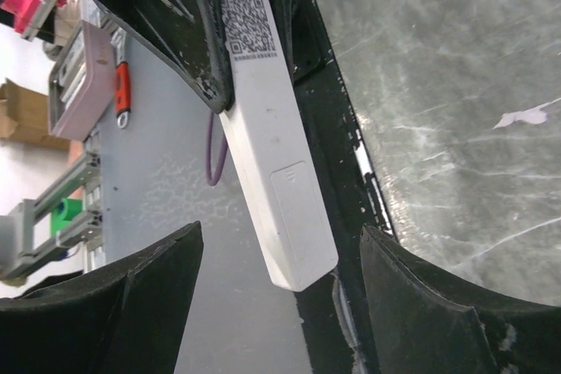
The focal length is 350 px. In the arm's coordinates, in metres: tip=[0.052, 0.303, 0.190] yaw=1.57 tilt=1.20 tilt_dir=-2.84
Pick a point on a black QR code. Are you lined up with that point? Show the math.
Black QR code: pixel (250, 43)
Where the gripper would land if lowered straight down: (321, 237)
Gap right in the image ≈ -0.002 m
Gap up in the image ≈ 0.083 m
Image right, in the arm's axes = (cos(yaw), sin(yaw)) = (cos(1.57), sin(1.57)) = (0.001, 1.000)
Image up, in the arm's axes = (-sin(yaw), cos(yaw)) = (-1.000, 0.001)
Move = gap right × image right + gap up × image up = -0.002 × (0.001, 1.000) + 0.083 × (-1.000, 0.001) = (-0.083, -0.002) m
Target = tip + move = (0.052, 0.303) + (-0.083, -0.002) = (-0.031, 0.301) m
Distance to move = √((-0.083)² + (-0.002)²) = 0.083 m
Lined up (within 0.02 m)? 0.083 ≥ 0.02, so no
